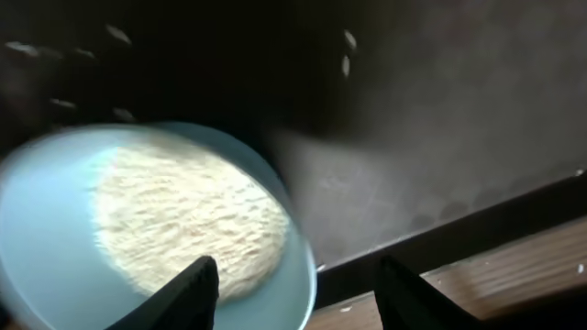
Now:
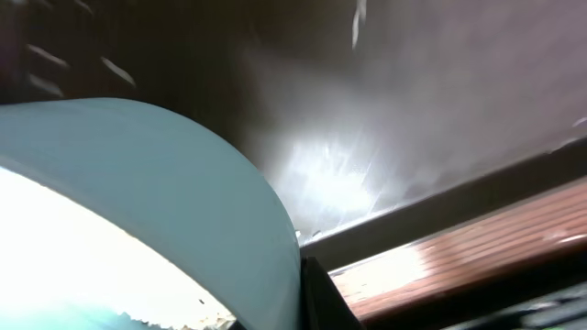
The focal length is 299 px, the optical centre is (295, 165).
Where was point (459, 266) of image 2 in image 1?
[472, 301]
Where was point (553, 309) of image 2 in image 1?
out of view
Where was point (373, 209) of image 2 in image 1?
[374, 242]
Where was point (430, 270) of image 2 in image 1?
hidden
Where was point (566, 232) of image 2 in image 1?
out of view
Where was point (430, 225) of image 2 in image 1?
[435, 259]
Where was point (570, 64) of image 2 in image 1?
out of view
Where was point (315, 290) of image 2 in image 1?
on the gripper
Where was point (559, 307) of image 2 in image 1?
out of view
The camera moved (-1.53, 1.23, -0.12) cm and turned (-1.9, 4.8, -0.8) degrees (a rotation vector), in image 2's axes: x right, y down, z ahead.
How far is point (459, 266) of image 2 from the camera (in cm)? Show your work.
Same point in image 1: (472, 301)
Lens distortion: small
Without the rotation = (472, 301) rotated by (1.9, -4.8, 0.8) degrees = (436, 286)
Shift in x = 436 - 459 = -23 px
Pixels from centre = 436 - 295 = 141 px
Depth = (focal length * move right - pixels from centre * move ahead) / shift = (299 * (-1.53) - 141 * (-0.12)) / (-23) = (-457.47 - (-16.92)) / (-23) = -440.55 / (-23) = 19.2 cm
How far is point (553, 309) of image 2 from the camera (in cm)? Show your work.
Same point in image 1: out of view, so can't triangulate
Depth by eye ≈ 18.5 cm
